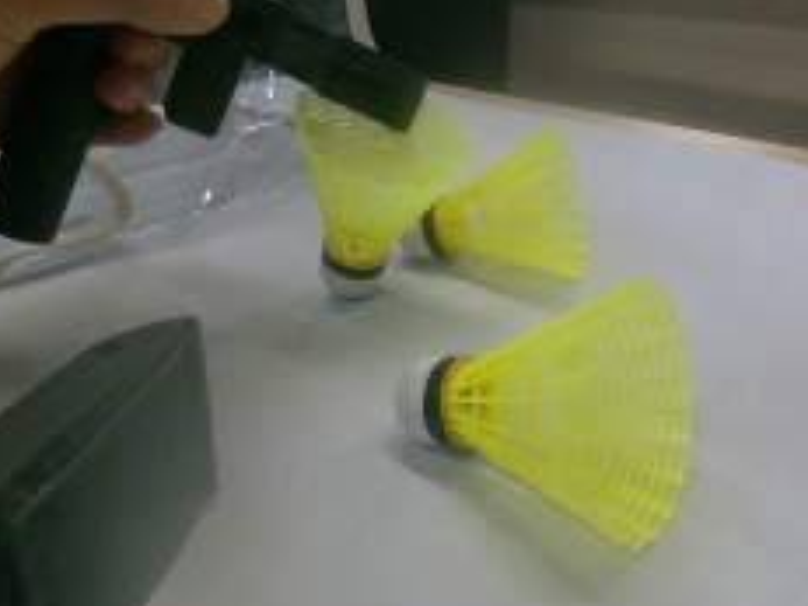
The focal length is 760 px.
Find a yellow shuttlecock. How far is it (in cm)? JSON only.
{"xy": [512, 415], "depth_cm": 19.6}
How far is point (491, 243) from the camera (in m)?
0.321
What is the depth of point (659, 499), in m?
0.200
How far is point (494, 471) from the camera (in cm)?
21.6
